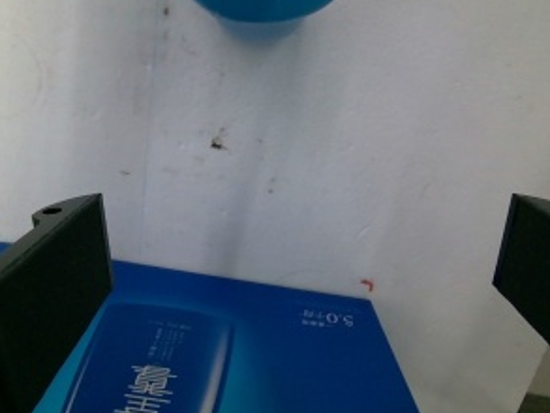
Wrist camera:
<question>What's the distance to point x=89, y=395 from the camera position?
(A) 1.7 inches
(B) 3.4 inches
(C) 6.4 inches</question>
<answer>C</answer>
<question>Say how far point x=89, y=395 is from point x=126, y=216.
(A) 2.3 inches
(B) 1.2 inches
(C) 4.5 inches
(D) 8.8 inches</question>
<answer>C</answer>
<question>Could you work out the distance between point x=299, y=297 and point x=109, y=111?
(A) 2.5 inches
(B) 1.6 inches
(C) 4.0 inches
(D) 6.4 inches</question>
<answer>D</answer>
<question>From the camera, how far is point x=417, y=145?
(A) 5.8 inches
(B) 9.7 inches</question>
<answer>B</answer>
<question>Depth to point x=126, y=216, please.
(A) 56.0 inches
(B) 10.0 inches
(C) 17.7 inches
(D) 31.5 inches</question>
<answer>B</answer>
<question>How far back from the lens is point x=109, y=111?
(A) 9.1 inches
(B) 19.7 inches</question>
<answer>A</answer>
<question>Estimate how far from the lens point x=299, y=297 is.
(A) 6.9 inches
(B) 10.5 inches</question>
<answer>B</answer>
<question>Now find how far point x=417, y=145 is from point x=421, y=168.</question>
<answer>0.6 inches</answer>
